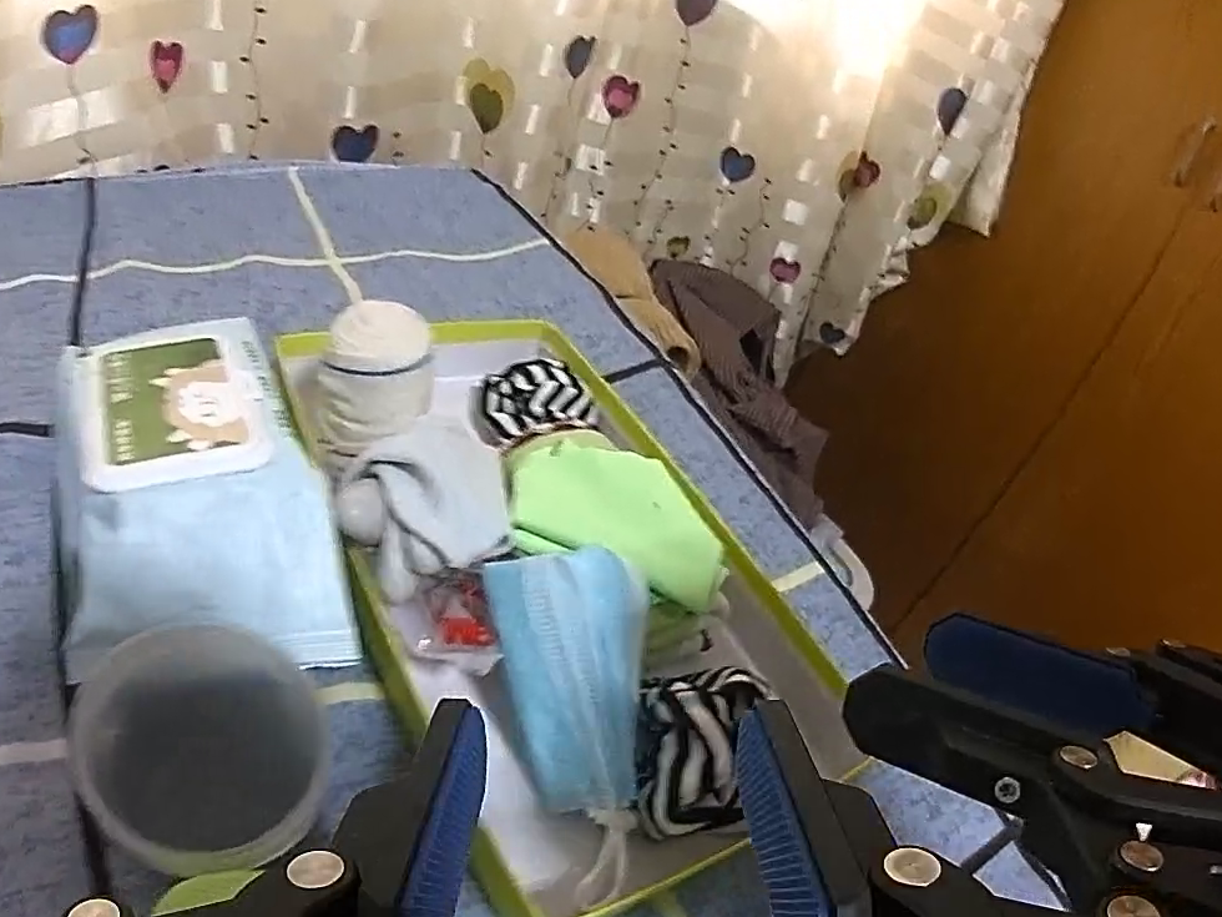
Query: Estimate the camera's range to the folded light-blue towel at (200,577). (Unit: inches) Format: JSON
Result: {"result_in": 8.1}
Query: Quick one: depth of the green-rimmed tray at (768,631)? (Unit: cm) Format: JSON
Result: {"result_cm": 31.1}
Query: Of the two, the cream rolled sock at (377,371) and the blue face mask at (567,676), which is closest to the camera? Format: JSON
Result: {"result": "blue face mask"}
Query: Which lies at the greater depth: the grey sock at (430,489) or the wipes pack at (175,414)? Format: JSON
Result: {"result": "grey sock"}
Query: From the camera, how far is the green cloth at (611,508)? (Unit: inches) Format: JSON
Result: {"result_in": 11.6}
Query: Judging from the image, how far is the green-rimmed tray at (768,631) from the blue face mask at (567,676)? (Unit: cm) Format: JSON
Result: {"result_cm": 11.0}
